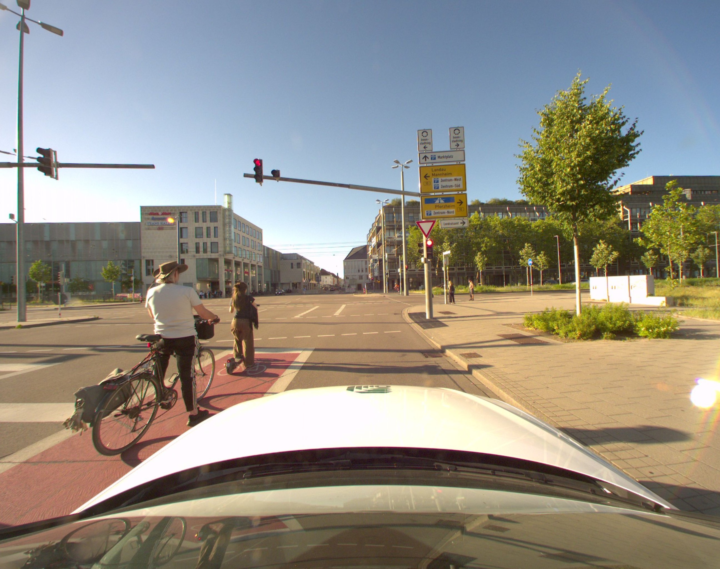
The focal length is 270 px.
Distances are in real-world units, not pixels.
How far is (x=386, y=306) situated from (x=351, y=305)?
2.74 metres

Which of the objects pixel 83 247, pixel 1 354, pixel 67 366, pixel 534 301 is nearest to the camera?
pixel 67 366

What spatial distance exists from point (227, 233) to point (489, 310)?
63.5 m

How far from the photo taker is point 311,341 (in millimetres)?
7348

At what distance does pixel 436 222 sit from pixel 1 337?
50.8 feet

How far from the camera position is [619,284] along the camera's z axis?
47.8 ft

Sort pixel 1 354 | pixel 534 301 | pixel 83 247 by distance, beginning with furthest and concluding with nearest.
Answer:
pixel 83 247
pixel 534 301
pixel 1 354

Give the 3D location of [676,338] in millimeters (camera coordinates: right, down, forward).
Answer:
(6567, 1155, 5684)

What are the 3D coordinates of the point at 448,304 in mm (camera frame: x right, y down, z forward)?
(5470, 1391, 17749)

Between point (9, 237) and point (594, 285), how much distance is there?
329 feet

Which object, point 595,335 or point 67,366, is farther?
point 595,335

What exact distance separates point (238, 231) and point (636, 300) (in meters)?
75.1

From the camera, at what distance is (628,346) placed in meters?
5.27

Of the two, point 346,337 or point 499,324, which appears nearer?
point 346,337

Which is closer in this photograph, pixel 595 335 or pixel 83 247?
pixel 595 335

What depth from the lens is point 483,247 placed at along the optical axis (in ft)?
183

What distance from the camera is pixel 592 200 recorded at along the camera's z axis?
23.2 feet

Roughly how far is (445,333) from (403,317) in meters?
4.28

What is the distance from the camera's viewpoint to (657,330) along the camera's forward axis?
5.83 m

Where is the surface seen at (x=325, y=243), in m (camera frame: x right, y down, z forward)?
(-4.96, -4.95, 34.00)

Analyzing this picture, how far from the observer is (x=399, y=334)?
8082 millimetres

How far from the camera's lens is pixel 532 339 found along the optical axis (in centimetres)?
627

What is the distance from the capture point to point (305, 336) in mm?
7986
